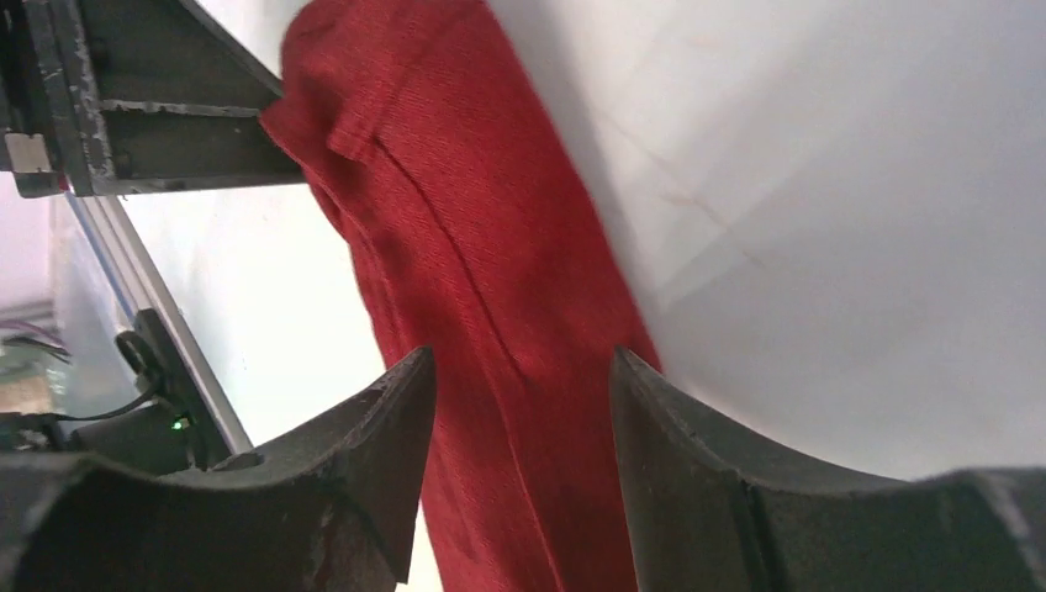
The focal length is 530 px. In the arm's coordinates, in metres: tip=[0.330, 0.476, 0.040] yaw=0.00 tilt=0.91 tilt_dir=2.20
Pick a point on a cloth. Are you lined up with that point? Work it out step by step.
Cloth: pixel (469, 247)
Where the gripper would land, going straight down: (536, 350)
Gap right in the image ≈ -0.022 m
Gap up in the image ≈ 0.029 m
Image right, in the arm's axes = (cos(yaw), sin(yaw)) = (cos(0.00), sin(0.00)) = (1.000, 0.000)
Image up, in the arm's axes = (-sin(yaw), cos(yaw)) = (0.000, 1.000)
Move = gap right × image right + gap up × image up = -0.022 × (1.000, 0.000) + 0.029 × (0.000, 1.000) = (-0.022, 0.029) m
New position = tip + move = (0.330, 0.476) + (-0.022, 0.029) = (0.308, 0.505) m
Length of the move = √((-0.022)² + 0.029²) = 0.036 m
Lined up (within 0.02 m)? 0.036 ≥ 0.02, so no
